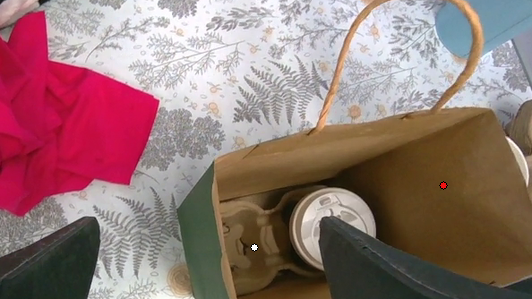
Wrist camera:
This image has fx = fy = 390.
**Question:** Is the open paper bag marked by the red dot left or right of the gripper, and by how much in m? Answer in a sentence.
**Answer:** It's 0.195 meters to the right.

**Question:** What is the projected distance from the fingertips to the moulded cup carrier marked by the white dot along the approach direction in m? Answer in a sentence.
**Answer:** It's 0.146 meters.

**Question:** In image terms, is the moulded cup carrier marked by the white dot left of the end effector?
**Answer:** No.

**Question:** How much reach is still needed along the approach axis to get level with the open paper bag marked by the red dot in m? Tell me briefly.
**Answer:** Something like 0.118 meters.

